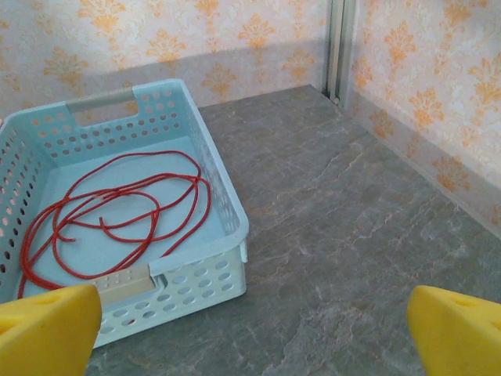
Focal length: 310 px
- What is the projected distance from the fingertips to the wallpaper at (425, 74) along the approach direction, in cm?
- 33.5 centimeters
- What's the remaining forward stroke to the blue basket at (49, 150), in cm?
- 30.1 centimeters
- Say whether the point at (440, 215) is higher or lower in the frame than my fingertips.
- higher
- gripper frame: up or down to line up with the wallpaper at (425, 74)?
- up
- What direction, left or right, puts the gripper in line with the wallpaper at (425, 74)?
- right
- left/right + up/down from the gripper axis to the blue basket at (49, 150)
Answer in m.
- 0.262 meters left, 0.058 meters down
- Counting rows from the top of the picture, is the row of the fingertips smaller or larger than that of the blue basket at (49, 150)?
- larger
